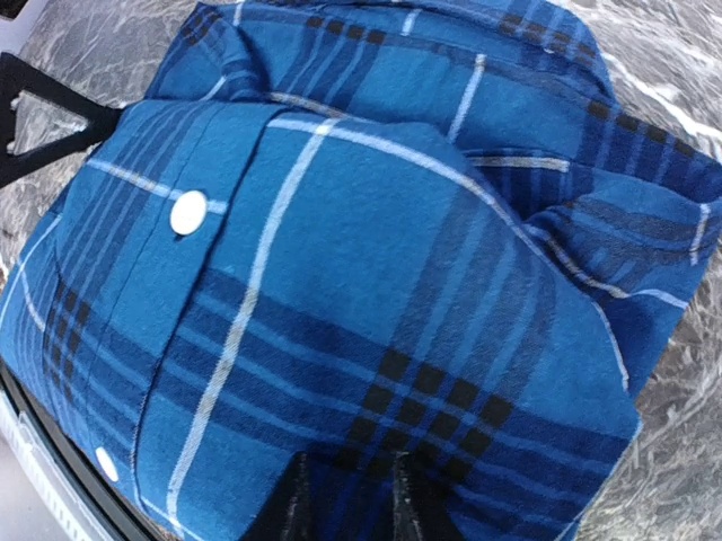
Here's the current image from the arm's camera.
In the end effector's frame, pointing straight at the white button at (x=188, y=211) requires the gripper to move up.
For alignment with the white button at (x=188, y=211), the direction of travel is left.
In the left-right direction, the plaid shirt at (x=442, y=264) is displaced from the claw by 2.1 centimeters right.
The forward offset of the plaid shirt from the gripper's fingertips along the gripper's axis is 1.8 centimeters.
